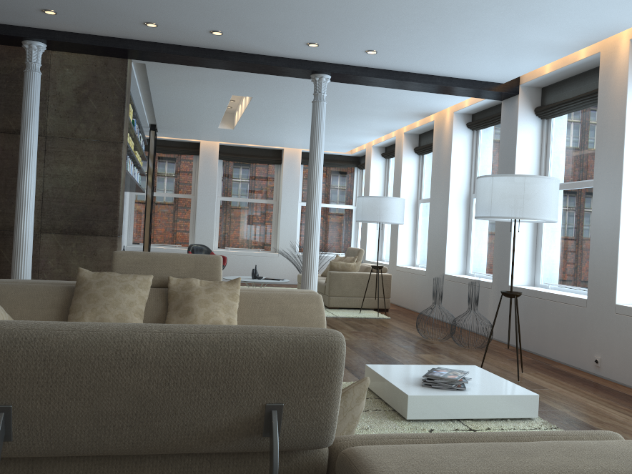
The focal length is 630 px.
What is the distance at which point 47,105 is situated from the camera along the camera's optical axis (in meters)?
6.62

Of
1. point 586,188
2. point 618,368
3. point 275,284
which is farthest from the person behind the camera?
point 275,284

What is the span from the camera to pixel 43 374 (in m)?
1.16

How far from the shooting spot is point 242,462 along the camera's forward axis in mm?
1340

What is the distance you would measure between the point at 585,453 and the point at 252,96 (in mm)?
7893

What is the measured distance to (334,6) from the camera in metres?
5.14

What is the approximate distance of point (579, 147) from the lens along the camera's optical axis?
6.76 m

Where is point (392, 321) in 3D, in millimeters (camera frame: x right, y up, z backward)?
(1063, -1166, -8765)

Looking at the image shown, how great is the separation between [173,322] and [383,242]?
8.84m

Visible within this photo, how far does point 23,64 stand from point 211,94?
2.73 m

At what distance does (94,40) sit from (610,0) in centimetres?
468

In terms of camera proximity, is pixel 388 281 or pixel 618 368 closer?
pixel 618 368

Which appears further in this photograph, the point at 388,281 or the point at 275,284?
the point at 275,284

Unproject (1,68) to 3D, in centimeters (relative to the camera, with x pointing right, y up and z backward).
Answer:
(-323, 173, -652)

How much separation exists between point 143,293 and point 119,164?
9.22 feet

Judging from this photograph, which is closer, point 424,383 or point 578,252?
point 424,383

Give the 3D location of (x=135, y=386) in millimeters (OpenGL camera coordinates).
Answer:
(-340, -281, -1199)

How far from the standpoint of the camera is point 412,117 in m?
9.61

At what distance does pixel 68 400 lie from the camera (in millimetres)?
1181

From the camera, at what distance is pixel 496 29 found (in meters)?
5.46

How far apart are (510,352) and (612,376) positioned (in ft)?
4.38

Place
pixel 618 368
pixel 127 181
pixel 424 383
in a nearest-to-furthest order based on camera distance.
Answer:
pixel 424 383 < pixel 618 368 < pixel 127 181

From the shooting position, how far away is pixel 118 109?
267 inches
